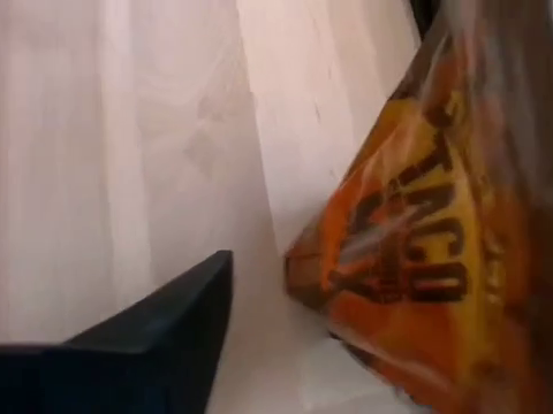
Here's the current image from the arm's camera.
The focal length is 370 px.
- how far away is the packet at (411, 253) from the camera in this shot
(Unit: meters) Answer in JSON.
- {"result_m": 0.074}
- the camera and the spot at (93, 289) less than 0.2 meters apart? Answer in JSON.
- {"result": true}
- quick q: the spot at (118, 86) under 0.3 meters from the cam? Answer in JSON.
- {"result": true}
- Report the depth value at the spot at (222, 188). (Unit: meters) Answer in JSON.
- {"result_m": 0.153}
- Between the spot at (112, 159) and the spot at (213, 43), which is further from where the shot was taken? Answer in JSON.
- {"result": "spot at (213, 43)"}
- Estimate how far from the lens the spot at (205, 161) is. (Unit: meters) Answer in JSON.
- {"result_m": 0.154}
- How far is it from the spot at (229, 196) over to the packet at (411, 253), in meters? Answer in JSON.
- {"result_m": 0.092}
